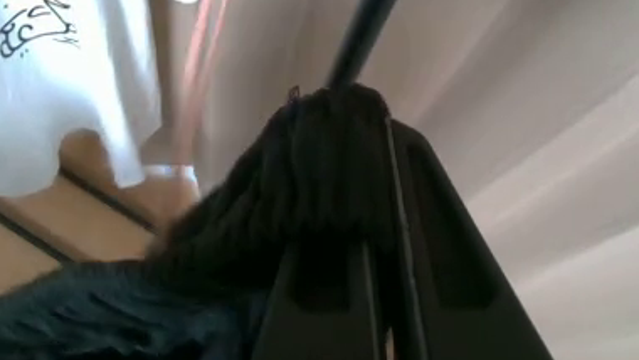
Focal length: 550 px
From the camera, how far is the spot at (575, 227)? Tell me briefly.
Close to 702 millimetres.
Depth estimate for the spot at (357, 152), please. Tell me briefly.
Close to 107 millimetres.
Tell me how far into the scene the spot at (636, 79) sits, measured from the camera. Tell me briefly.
474 millimetres from the camera.
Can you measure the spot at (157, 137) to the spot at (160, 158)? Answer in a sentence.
It comes to 117 millimetres.
